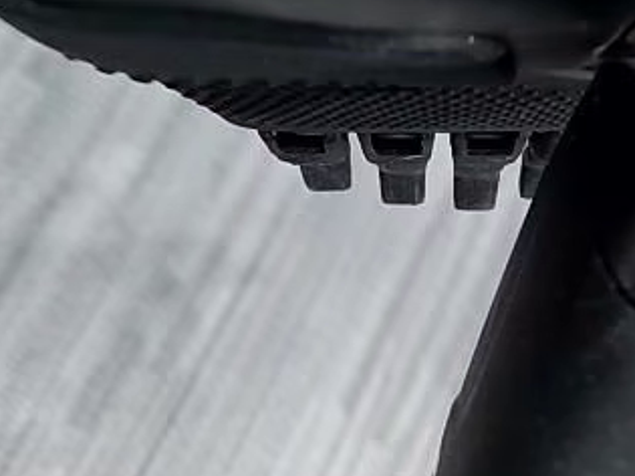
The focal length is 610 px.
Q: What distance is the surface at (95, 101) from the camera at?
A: around 65.0 cm
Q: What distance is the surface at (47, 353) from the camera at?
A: around 67.9 cm
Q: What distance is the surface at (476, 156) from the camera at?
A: around 15.8 cm
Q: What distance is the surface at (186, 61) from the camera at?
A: around 7.0 cm
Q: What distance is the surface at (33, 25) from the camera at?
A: around 6.9 cm
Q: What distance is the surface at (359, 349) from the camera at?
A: around 95.5 cm
